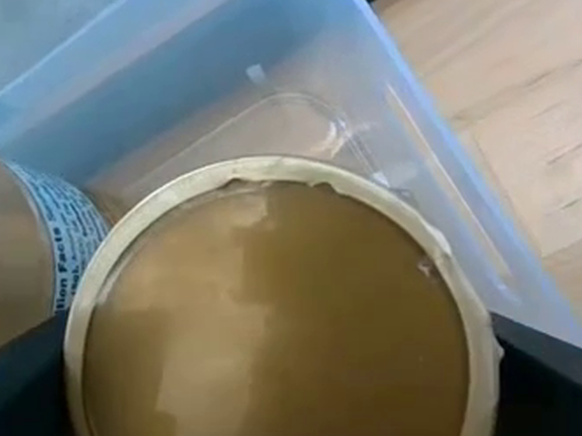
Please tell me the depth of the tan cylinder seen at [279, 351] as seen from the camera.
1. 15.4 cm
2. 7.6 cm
2. 7.6 cm
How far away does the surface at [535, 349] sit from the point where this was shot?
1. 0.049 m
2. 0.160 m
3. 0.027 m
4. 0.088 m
4. 0.088 m
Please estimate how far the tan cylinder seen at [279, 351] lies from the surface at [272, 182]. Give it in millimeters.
23 mm
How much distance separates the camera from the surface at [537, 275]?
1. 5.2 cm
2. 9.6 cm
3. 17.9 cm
3. 17.9 cm
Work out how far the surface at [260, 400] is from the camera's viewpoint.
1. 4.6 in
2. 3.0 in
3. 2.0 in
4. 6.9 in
2. 3.0 in
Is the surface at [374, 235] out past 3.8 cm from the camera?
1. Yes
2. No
1. Yes
